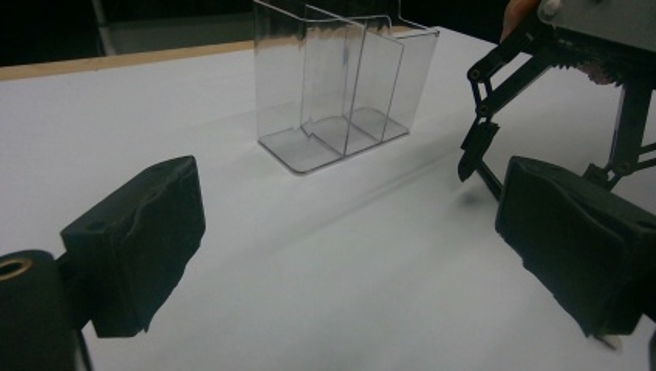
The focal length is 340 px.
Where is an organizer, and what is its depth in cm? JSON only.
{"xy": [342, 67], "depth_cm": 20.5}
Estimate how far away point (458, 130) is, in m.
0.318
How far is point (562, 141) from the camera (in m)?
0.323
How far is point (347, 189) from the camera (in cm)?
23.0
